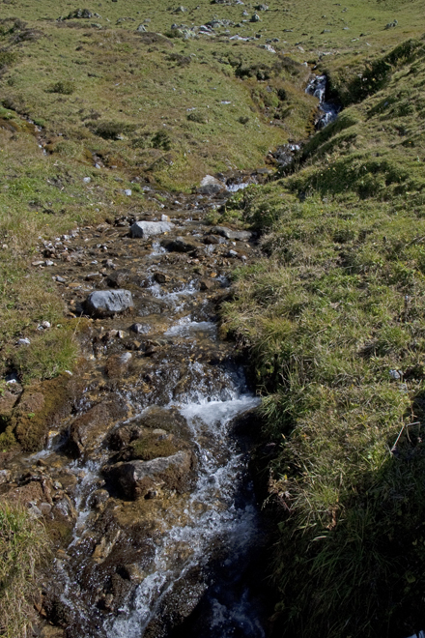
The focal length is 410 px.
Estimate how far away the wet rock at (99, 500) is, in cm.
509.4
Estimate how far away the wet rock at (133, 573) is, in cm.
431.2
